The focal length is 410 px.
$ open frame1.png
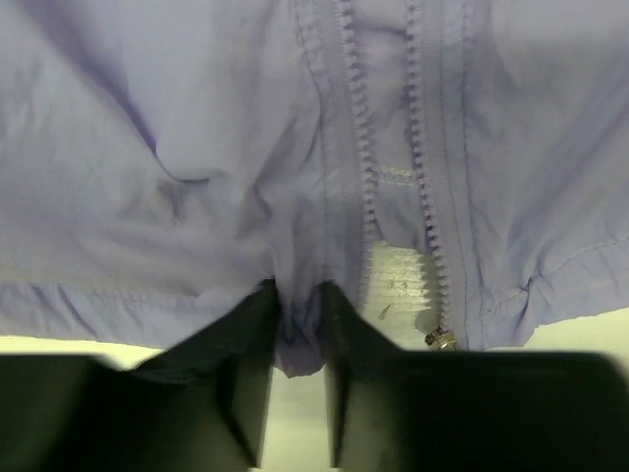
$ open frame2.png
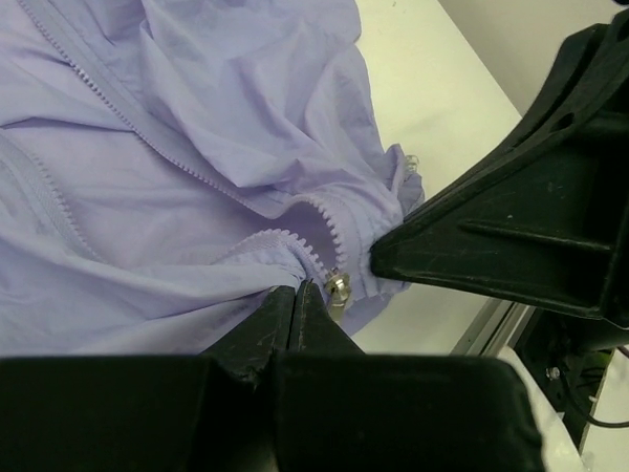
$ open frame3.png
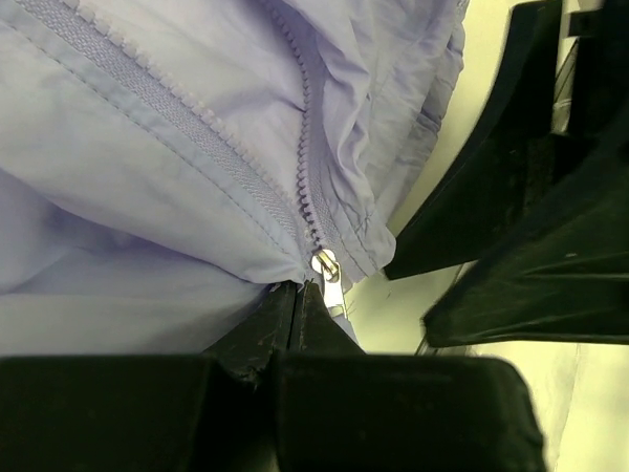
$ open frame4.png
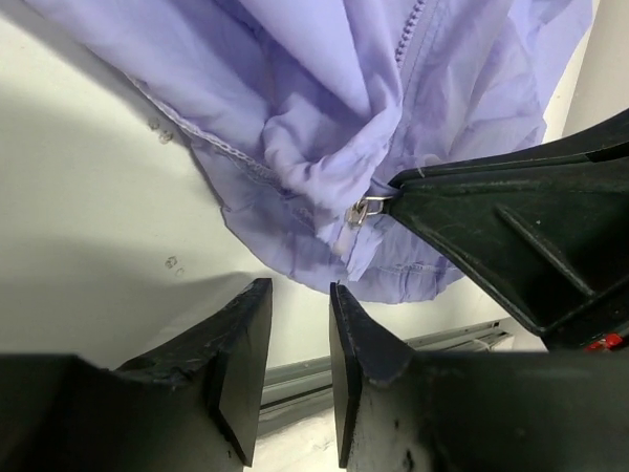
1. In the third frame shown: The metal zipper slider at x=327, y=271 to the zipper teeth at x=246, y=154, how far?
Approx. 0.051m.
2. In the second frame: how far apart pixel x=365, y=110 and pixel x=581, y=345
Approx. 0.310m.
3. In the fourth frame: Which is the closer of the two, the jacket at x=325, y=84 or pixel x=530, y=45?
The jacket at x=325, y=84.
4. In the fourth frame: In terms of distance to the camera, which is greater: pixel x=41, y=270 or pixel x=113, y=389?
Pixel x=41, y=270.
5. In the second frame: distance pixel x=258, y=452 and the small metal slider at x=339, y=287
Approx. 0.084m.
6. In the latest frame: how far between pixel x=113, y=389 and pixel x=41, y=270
Approx. 0.074m.
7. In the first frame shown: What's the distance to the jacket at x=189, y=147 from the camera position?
Approx. 0.121m.
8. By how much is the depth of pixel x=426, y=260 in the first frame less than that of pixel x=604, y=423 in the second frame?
0.239m.
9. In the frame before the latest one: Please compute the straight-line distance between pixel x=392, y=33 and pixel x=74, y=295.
Approx. 0.175m.
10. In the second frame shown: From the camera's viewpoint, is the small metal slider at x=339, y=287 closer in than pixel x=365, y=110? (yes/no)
Yes.
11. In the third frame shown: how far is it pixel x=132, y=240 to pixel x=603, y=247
Approx. 0.143m.
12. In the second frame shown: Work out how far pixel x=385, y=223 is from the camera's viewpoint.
Approx. 0.154m.
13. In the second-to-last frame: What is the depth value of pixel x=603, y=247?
Approx. 0.124m.
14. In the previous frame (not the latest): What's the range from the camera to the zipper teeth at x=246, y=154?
Approx. 0.142m.
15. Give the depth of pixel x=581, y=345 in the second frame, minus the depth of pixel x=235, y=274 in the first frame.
0.255m.
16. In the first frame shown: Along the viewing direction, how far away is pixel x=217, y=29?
Approx. 0.111m.
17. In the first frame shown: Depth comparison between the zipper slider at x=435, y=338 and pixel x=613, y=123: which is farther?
The zipper slider at x=435, y=338.
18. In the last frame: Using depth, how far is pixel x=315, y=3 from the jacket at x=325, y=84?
Approx. 0.022m.
